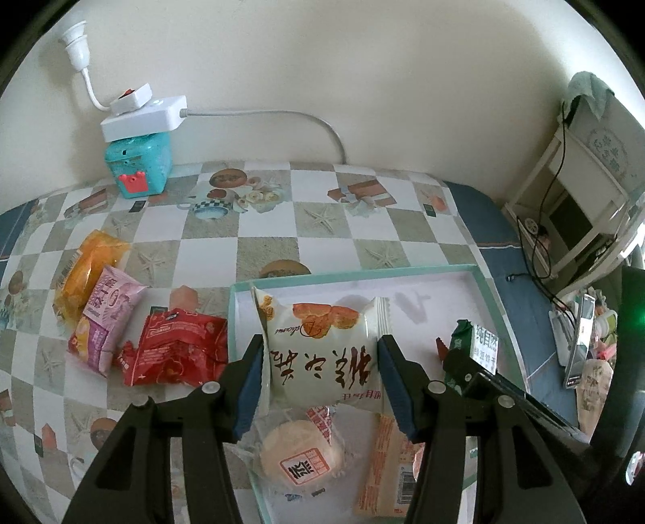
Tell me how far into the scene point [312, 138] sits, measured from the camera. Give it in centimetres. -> 33.1
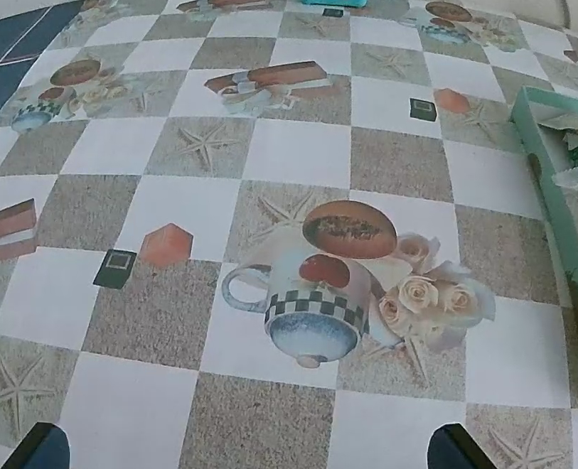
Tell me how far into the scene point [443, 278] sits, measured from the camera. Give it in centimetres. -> 23.0
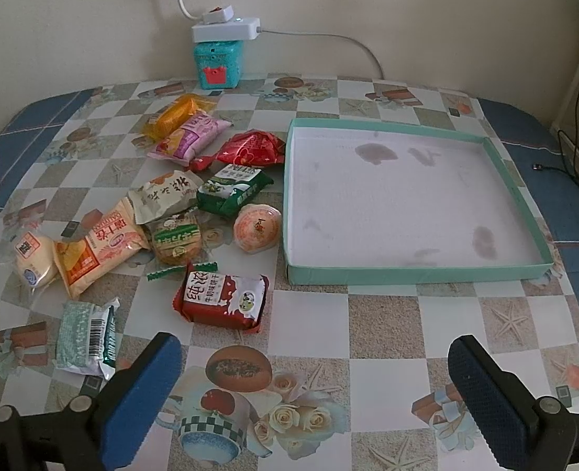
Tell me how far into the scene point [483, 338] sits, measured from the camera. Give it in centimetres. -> 24.7
